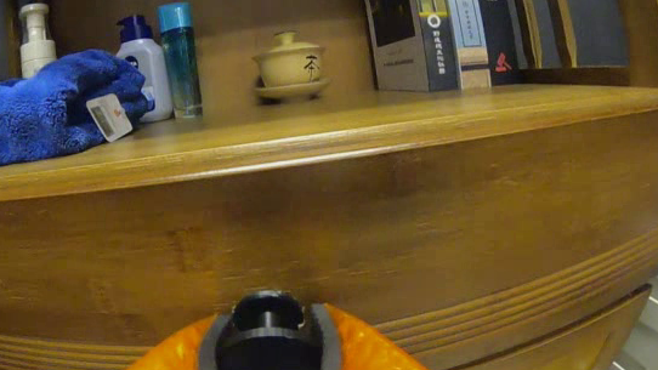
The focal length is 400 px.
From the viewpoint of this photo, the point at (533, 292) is 17.8 cm away.
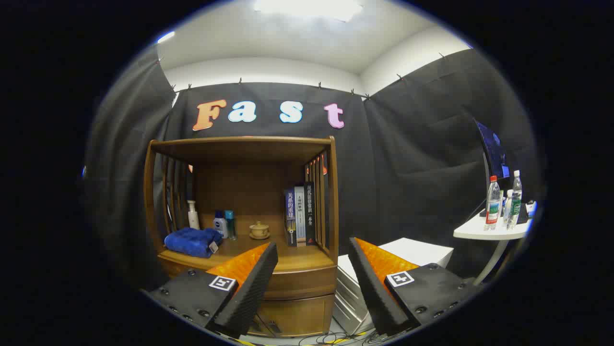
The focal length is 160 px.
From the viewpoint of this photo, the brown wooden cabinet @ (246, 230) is 69.0 cm away.
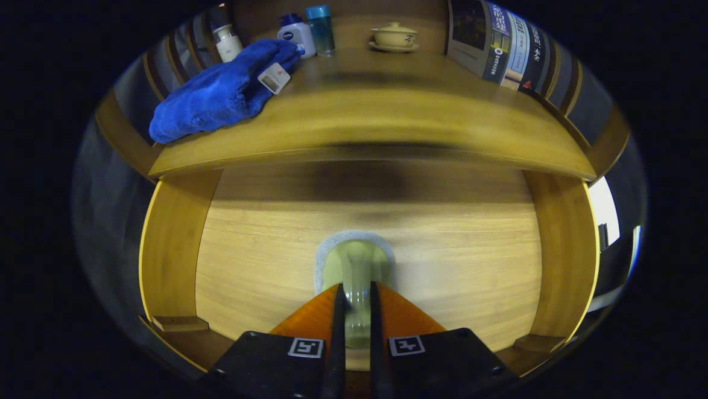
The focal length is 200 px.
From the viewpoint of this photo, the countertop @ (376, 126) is 13.7 cm away.
